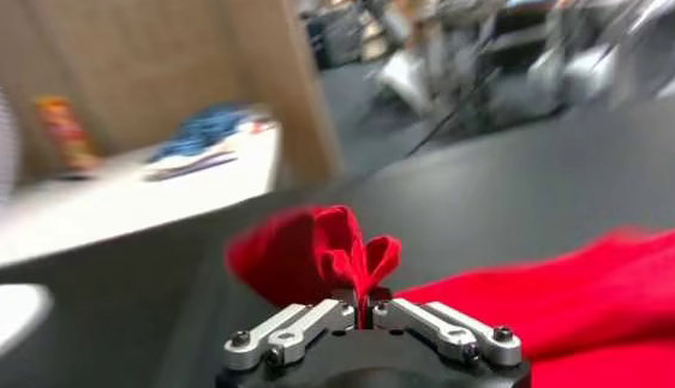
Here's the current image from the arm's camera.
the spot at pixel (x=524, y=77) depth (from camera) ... 333.5 cm
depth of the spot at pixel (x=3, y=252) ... 73.6 cm
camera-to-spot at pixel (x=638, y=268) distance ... 30.0 cm
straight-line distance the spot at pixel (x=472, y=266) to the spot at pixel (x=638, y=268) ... 13.0 cm
